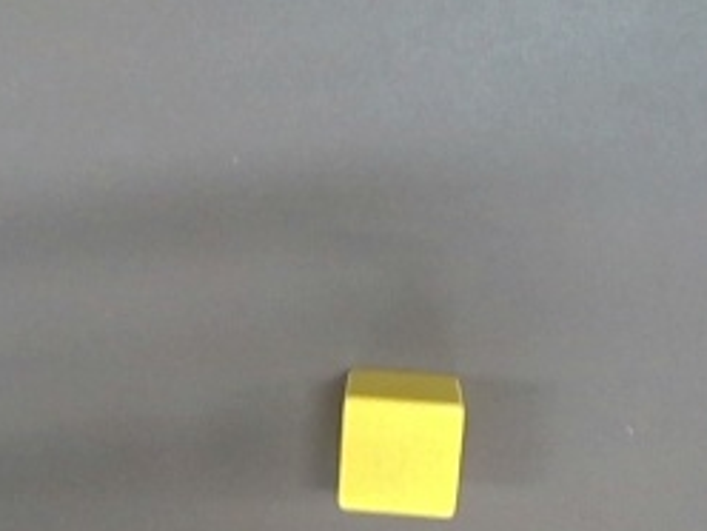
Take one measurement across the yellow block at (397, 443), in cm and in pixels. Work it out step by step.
True size: about 5.0 cm
Opposite edges: (341, 439), (463, 448)
Size in pixels = sqrt((463 - 341)^2 + (448 - 439)^2) = 122 px
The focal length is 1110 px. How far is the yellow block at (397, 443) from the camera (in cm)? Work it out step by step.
Distance from the camera = focal length * true size / size in pixels = 1110 * 5.0 / 122 = 45.5 cm
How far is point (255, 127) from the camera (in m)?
0.469
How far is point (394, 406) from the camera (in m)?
0.452
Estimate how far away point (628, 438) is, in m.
0.496
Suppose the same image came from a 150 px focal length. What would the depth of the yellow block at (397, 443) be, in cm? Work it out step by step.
Distance from the camera = focal length * true size / size in pixels = 150 * 5.0 / 122 = 6.1 cm
